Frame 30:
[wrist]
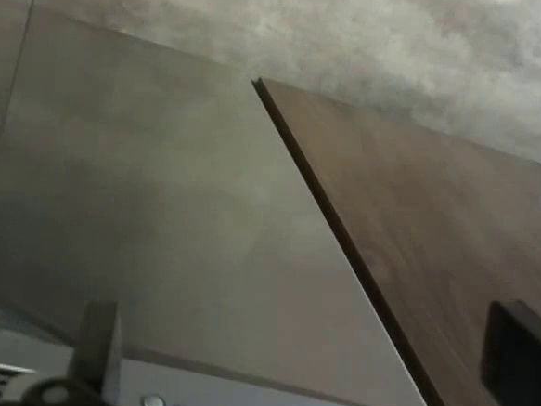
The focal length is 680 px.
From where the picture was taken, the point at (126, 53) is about 804 millimetres away.
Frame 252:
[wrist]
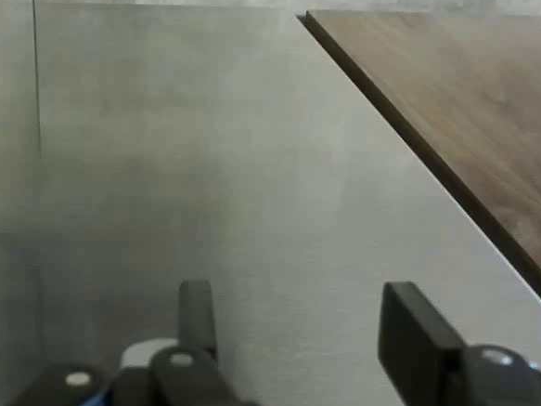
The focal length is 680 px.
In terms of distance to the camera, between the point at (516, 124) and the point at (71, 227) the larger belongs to the point at (516, 124).
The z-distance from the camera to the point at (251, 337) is 324 millimetres.
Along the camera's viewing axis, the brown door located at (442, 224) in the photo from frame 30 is 709 millimetres out.
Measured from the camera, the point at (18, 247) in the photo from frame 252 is 356 millimetres away.
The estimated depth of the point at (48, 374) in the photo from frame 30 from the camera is 296 millimetres.
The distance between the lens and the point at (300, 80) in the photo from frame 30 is 1046 millimetres.
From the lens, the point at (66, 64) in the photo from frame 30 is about 691 millimetres away.
